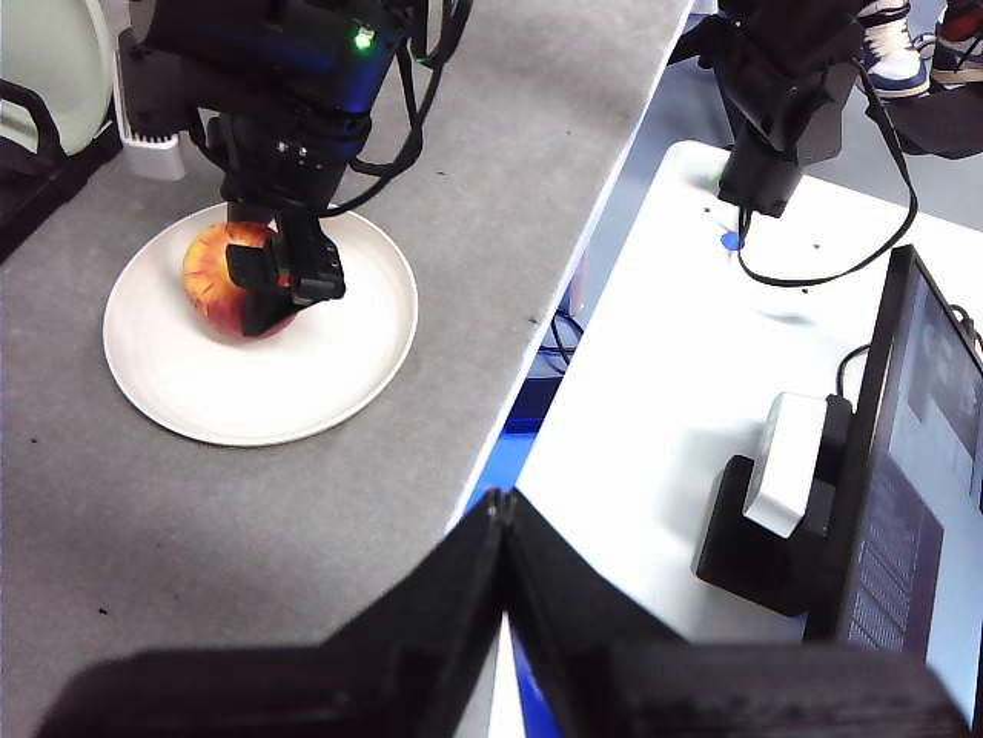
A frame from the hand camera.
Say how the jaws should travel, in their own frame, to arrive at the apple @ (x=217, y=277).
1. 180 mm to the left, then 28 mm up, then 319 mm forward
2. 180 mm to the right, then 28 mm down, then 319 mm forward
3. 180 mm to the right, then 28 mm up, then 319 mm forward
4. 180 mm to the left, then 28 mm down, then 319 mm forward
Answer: 4
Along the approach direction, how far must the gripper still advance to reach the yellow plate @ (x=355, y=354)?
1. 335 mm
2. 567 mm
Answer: 1
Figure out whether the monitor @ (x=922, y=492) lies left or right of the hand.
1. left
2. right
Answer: 2
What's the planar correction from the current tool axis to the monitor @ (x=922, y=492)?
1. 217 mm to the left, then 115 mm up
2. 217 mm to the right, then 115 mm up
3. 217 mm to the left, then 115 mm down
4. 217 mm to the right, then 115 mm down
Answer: 4
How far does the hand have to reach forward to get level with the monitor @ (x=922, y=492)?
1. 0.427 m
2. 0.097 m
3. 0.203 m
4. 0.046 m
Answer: 3
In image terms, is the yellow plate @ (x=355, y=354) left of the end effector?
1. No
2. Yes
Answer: 2
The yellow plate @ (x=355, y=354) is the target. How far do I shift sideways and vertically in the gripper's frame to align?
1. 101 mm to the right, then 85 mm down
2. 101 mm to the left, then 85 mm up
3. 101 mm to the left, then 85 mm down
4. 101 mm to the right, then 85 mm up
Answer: 3
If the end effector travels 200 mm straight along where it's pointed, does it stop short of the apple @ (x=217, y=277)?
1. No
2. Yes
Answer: 2
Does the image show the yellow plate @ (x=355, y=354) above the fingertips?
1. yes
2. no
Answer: 1
